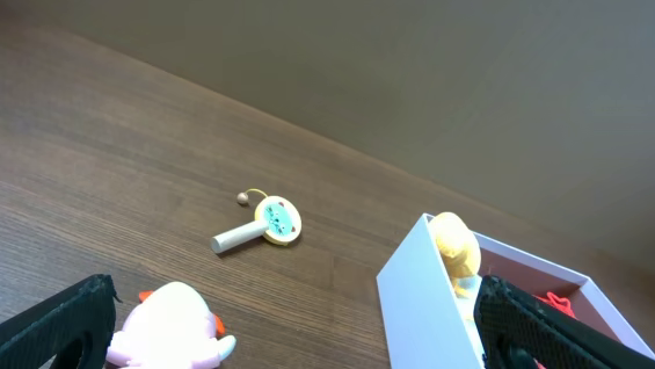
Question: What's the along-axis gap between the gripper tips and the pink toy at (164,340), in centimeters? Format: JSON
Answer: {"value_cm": 7.1}

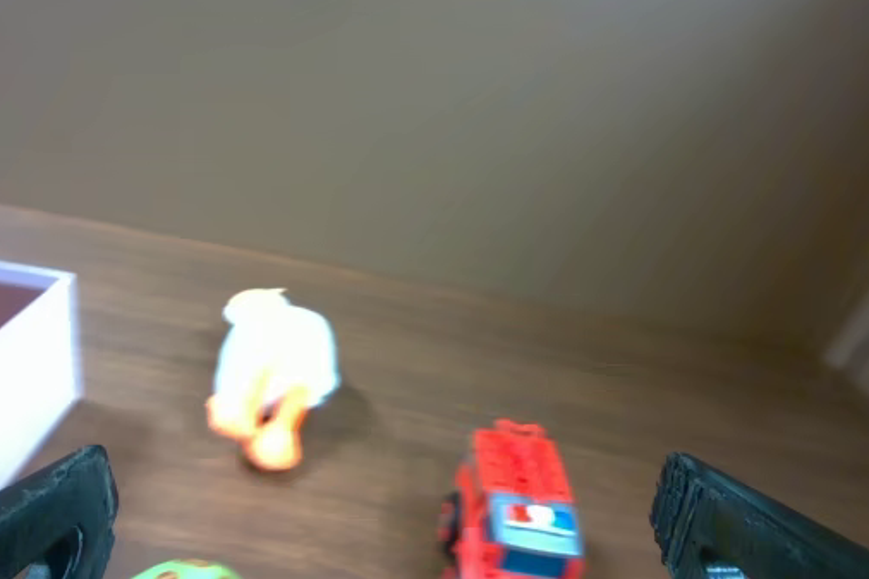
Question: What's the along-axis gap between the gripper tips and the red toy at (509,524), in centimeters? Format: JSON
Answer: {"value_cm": 11.0}

